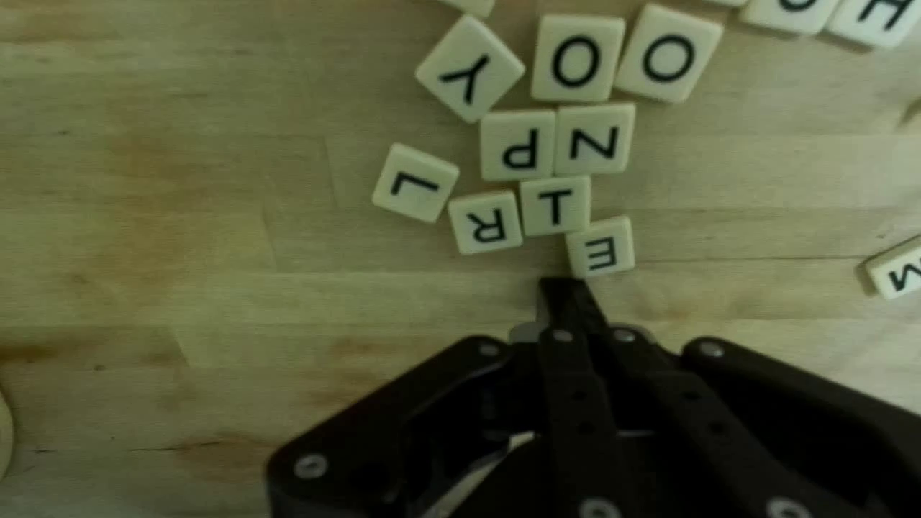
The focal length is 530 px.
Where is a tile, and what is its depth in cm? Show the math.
Position in the image: (676, 38)
Endpoints: (629, 42), (705, 68)
Size in pixels = sqrt((705 - 629)**2 + (68 - 42)**2) = 80 px
Physical size ~ 1.9 cm
Distance from the camera = focal length * physical size / size in pixels = 530 * 1.9 / 80 = 12.6 cm
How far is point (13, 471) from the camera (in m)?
0.239
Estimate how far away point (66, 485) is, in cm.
24.7
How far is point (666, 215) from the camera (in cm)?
15.2
